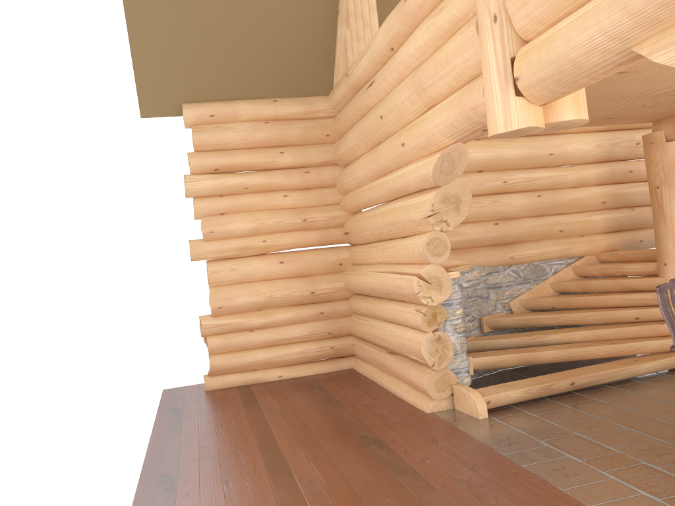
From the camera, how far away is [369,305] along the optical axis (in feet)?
27.2

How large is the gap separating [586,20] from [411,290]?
143 inches

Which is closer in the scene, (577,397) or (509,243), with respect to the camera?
(577,397)

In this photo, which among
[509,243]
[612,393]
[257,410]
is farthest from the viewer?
[509,243]

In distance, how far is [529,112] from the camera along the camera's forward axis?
4179 millimetres

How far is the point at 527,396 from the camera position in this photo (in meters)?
6.29

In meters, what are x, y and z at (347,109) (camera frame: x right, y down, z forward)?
(0.15, -2.08, 8.43)

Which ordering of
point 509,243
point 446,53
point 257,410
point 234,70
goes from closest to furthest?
point 446,53 → point 257,410 → point 509,243 → point 234,70

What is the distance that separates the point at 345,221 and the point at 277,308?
69.1 inches

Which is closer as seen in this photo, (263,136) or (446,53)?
(446,53)

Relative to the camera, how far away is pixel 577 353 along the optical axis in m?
6.89

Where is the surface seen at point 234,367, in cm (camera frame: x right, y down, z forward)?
(-157, 175, 893)

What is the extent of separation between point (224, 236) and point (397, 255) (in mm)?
3059

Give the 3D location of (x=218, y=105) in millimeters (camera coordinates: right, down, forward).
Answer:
(-1813, -2255, 8909)

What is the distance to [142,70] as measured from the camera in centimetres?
843

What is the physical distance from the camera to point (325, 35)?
28.8ft

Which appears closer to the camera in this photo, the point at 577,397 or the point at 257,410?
the point at 577,397

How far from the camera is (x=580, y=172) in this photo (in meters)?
8.29

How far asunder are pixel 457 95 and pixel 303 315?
5.02 metres

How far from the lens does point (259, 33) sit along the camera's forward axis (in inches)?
336

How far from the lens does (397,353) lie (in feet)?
25.4

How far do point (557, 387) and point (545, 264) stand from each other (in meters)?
2.39

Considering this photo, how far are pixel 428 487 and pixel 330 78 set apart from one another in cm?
664
